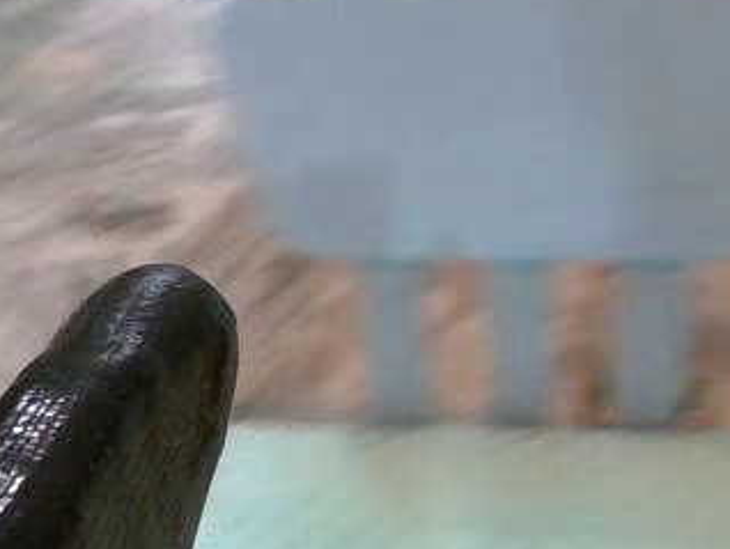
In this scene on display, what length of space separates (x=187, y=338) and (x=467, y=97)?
444mm

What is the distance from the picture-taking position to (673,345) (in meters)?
0.567

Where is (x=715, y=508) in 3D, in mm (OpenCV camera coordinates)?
(195, 131, 498)

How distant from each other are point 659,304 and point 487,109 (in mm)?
163

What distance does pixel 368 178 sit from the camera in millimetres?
553

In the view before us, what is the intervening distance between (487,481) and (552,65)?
0.796ft

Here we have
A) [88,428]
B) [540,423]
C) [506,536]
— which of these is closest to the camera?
[88,428]

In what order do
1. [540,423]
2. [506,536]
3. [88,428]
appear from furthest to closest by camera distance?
1. [540,423]
2. [506,536]
3. [88,428]

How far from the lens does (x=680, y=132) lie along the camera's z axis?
0.500 metres

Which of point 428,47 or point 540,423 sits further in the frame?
point 540,423

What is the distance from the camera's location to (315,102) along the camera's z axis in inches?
21.16

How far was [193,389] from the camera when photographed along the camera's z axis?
0.307 feet

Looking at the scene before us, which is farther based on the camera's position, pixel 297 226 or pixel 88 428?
pixel 297 226

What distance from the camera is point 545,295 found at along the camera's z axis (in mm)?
575

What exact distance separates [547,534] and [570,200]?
0.190m

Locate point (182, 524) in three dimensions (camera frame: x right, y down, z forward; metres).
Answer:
(-0.017, 0.024, 0.091)

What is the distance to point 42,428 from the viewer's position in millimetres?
73

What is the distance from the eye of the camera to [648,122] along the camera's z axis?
502 mm

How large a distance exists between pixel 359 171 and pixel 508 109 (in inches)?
3.81

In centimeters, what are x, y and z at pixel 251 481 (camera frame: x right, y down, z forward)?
(-6.7, 12.5, 57.4)

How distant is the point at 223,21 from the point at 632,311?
0.297 metres

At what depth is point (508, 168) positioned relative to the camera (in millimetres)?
532
